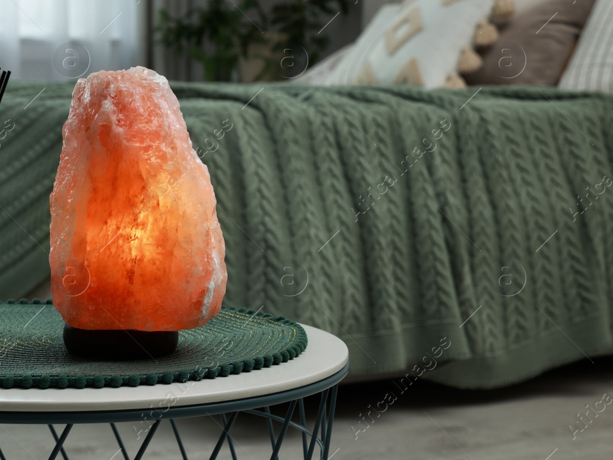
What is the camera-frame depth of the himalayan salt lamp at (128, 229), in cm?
73.0
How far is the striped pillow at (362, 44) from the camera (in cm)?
290.0
